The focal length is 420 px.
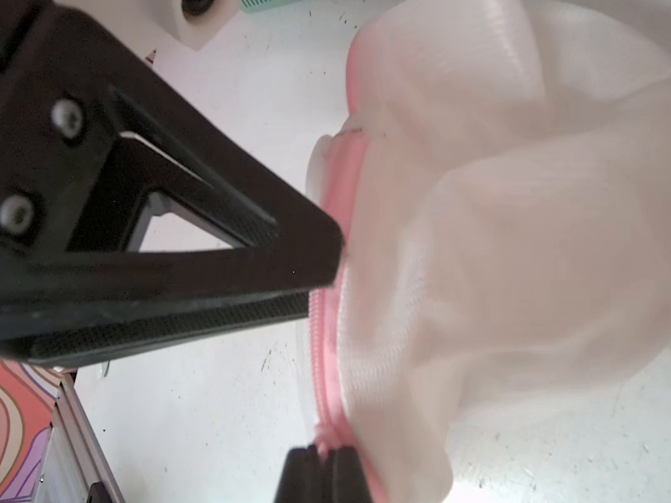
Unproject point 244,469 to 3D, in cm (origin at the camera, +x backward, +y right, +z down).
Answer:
(-31.5, -6.8, 15.0)

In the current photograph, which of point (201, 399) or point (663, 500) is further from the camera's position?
point (201, 399)

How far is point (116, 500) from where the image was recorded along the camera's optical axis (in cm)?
44.7

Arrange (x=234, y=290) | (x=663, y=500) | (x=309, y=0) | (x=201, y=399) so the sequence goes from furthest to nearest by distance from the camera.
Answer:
1. (x=201, y=399)
2. (x=309, y=0)
3. (x=663, y=500)
4. (x=234, y=290)

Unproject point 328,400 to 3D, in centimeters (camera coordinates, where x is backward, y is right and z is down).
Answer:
(-10.3, -0.2, 3.4)

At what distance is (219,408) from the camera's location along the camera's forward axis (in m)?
0.35

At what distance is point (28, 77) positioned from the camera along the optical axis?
3.44 inches

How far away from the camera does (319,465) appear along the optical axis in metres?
0.09

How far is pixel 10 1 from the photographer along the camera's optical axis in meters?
0.09

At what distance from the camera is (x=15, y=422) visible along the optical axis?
0.60 metres

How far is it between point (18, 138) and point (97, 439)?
1.765ft

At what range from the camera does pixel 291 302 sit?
4.59 inches

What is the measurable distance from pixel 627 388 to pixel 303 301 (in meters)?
0.14

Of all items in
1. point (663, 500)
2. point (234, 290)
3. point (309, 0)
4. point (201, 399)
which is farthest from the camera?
point (201, 399)

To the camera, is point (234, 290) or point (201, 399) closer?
point (234, 290)

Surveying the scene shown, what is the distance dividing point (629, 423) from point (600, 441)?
0.043 feet

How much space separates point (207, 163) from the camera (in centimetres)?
10.3

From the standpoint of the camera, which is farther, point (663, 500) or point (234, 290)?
point (663, 500)

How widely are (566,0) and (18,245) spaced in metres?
0.23

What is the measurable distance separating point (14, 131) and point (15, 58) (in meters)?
0.02

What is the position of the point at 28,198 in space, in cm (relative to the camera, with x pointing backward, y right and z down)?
(-8.5, -6.4, -1.0)

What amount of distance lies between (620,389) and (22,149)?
0.20m

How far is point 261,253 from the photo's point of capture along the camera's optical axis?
10.3cm
